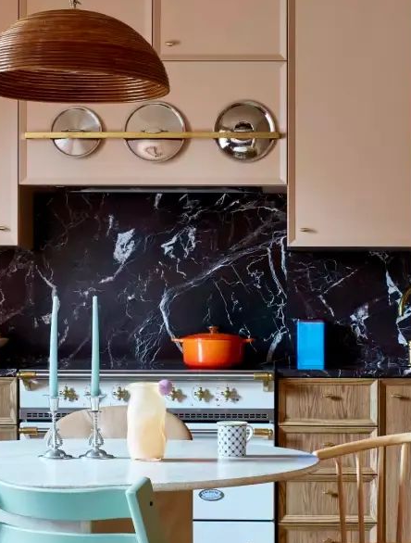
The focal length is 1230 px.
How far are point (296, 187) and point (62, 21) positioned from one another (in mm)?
2075

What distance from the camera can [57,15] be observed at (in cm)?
294

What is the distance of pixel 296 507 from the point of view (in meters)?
4.67

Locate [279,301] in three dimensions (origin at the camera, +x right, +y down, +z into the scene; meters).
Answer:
(0.31, 0.13, 5.25)

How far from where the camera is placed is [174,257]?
5.28 metres

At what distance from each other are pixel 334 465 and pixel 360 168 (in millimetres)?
1161

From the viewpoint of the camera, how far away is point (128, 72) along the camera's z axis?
295 centimetres

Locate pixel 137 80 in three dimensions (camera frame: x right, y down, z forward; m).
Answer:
(-0.18, -0.52, 3.34)

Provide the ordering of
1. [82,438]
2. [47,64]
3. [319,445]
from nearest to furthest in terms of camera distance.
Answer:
[47,64] < [82,438] < [319,445]

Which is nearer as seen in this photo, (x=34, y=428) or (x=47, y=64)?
(x=47, y=64)

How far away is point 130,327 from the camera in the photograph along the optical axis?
207 inches

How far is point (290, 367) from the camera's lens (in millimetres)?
4955

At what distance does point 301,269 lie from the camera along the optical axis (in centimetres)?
525

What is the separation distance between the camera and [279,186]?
16.1 feet

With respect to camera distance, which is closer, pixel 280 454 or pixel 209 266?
pixel 280 454

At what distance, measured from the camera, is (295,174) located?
4.85 metres

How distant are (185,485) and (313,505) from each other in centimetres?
217

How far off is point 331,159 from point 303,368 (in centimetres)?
83

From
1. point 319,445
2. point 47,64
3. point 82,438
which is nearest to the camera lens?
point 47,64

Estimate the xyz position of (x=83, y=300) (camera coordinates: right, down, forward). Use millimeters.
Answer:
(-520, 125, 5271)

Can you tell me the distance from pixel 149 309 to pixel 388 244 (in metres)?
1.08

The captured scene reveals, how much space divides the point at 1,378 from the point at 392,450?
1.51m
